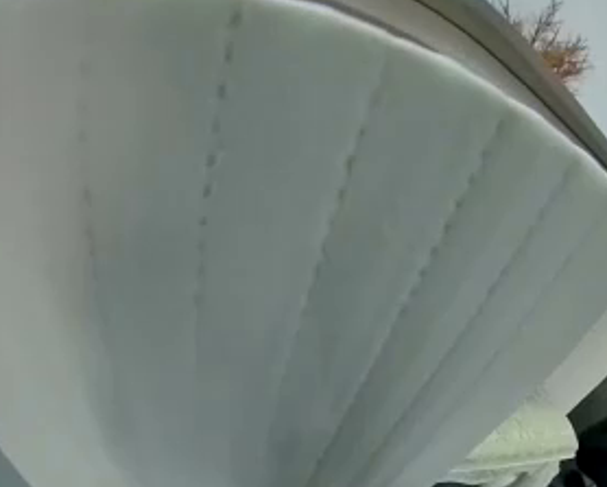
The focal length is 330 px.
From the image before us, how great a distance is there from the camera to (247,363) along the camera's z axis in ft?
0.252

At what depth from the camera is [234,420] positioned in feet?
0.261

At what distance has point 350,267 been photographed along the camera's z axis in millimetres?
74

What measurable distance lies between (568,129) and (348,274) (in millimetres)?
252

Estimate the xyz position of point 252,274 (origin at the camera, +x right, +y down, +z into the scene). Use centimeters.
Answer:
(-1.1, 0.6, 7.3)

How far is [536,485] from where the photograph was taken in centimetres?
38.9

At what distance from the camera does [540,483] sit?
1.264 feet

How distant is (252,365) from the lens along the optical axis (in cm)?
7.7

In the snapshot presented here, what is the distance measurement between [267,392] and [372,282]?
0.039 meters

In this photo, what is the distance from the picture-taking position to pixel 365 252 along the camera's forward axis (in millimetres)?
73

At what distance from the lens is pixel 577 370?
0.502 metres

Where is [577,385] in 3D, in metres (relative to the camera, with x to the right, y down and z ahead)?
(0.583, 0.256, 0.516)

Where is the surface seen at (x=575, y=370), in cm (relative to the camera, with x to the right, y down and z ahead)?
(54.9, 21.4, 50.3)

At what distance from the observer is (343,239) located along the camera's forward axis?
72 millimetres
